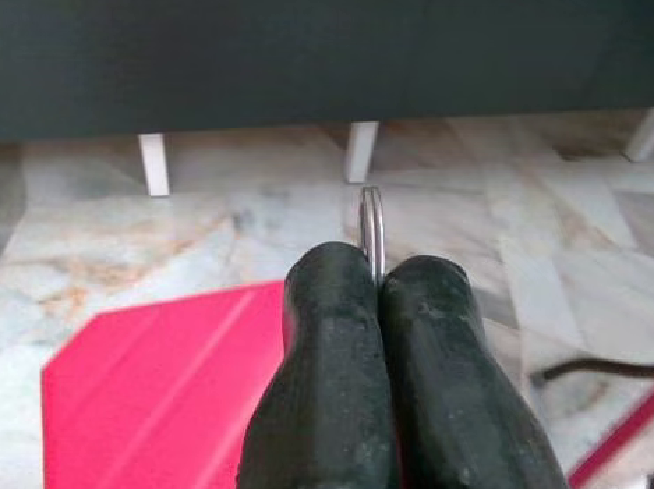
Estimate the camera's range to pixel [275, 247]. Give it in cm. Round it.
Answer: 108 centimetres, roughly.
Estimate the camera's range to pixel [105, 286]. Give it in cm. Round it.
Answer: 97 centimetres, roughly.
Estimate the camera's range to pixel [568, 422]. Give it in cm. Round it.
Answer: 90 centimetres, roughly.
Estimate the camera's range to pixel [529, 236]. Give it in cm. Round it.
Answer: 120 centimetres, roughly.
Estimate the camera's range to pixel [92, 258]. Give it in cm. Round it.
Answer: 100 centimetres, roughly.
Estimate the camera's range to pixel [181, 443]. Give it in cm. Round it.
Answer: 35 centimetres, roughly.
